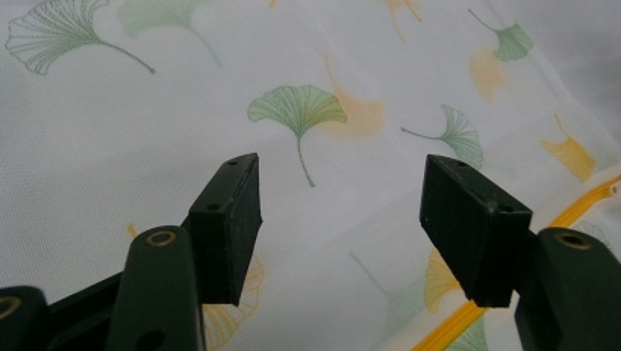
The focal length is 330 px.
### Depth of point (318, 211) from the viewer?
17.8 cm

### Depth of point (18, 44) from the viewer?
15.9 cm

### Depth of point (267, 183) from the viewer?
17.4 cm

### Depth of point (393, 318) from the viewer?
17.0 cm

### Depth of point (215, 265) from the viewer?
7.4 cm

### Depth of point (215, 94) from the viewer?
18.2 cm

